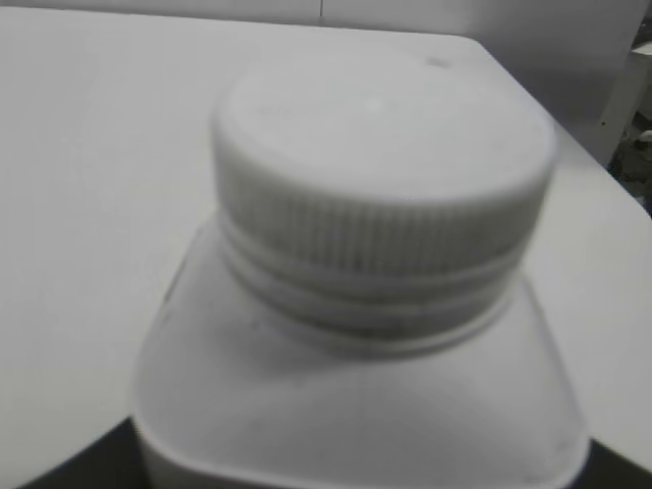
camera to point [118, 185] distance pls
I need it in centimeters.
Roughly 28.5 centimeters from the viewpoint.

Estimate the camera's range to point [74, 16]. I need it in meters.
The camera is 0.525 meters from point [74, 16].

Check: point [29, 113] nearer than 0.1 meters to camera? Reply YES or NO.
NO

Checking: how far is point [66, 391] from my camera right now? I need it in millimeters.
Point [66, 391] sits about 176 millimeters away.

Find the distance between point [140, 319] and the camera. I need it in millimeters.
204 millimeters.

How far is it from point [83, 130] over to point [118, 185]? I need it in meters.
Straight line: 0.078 meters.

